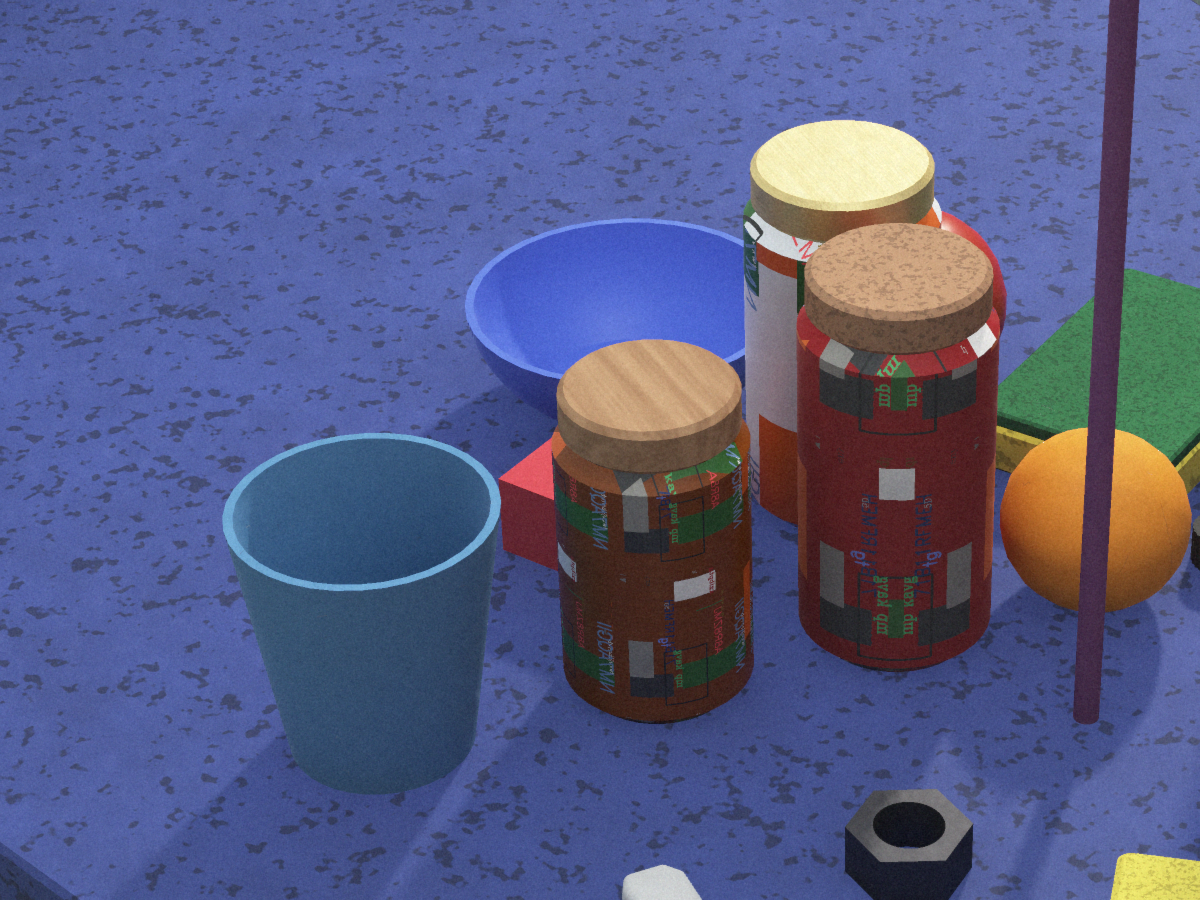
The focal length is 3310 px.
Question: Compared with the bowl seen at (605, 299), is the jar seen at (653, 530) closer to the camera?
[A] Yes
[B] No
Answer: A

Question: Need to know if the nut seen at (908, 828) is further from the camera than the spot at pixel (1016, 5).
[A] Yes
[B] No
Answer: B

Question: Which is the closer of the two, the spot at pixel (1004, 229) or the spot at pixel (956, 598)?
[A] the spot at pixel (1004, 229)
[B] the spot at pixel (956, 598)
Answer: B

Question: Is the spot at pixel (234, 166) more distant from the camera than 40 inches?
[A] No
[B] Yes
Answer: B

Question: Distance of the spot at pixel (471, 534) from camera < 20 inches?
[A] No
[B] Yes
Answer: A

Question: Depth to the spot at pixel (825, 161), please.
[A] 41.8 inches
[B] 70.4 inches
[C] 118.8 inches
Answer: A

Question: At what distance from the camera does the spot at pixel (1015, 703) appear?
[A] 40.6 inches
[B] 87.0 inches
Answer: A

